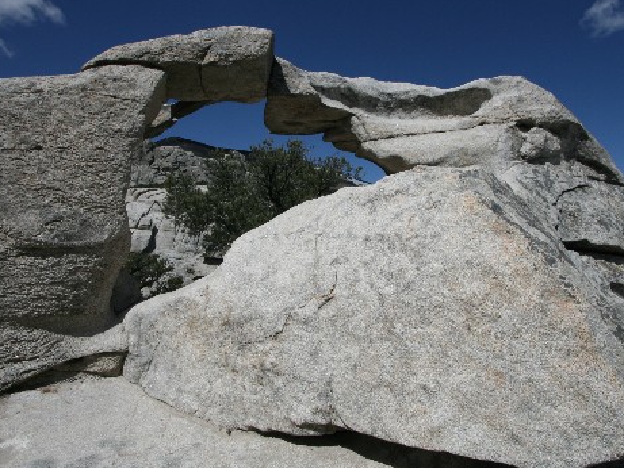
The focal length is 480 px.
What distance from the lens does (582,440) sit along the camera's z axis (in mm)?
2182

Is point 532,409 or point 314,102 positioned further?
point 314,102

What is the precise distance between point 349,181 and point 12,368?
14.1 metres

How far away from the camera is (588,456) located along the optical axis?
2161 millimetres

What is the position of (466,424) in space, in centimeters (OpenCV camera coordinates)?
(78, 95, 239)

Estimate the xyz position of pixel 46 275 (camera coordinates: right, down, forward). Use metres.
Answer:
(-2.03, 0.32, 3.74)

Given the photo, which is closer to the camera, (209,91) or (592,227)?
(592,227)

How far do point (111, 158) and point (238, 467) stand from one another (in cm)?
253

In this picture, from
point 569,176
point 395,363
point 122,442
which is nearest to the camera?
point 395,363

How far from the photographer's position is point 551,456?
2210 mm

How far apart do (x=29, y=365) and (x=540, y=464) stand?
3.60m

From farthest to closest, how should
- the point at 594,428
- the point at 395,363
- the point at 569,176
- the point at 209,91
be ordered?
the point at 209,91, the point at 569,176, the point at 395,363, the point at 594,428

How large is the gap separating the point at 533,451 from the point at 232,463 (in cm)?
168

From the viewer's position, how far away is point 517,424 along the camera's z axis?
229cm

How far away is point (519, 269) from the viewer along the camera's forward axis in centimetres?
243

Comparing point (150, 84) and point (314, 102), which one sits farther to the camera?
point (314, 102)

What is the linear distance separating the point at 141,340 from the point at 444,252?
2.54 m

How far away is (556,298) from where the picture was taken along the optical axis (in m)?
2.34

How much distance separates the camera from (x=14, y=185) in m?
3.70

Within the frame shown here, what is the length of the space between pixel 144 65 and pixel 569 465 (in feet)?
15.2

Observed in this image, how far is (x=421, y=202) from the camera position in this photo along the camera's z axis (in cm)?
282

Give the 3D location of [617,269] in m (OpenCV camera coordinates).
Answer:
(2.65, 0.31, 4.04)

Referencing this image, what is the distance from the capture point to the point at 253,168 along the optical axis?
1687 cm
